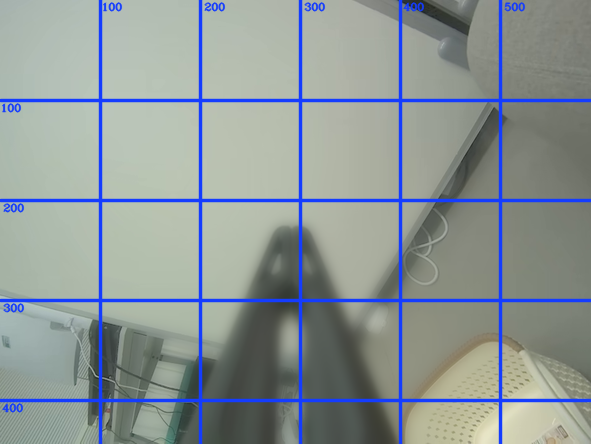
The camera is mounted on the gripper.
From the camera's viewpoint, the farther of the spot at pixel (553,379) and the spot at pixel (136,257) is the spot at pixel (136,257).
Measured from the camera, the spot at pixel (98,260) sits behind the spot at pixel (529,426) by 33.3 cm.
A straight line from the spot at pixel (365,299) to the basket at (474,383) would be 42.7 cm long.
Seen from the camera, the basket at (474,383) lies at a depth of 47.7 cm.
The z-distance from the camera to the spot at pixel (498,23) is 27.9 cm.
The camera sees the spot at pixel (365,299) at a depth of 89.5 cm.
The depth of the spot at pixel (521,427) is 45.9 cm.
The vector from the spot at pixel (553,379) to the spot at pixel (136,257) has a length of 84.4 cm.
